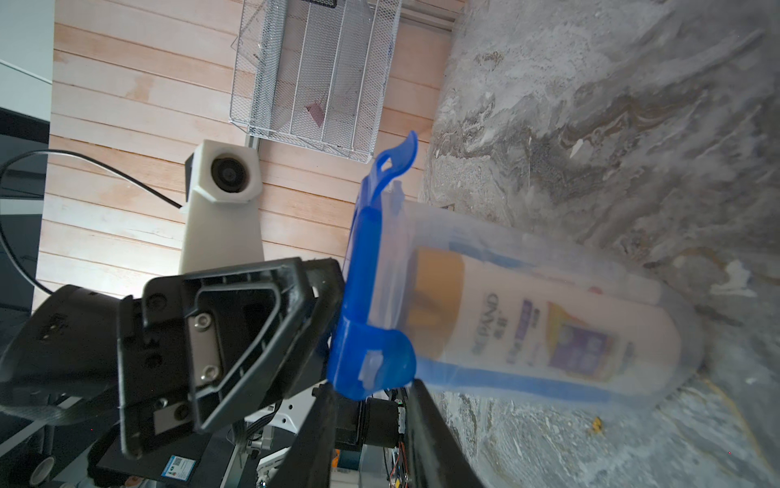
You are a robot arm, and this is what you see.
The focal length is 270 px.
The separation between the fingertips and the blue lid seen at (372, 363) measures 1.2 centimeters.
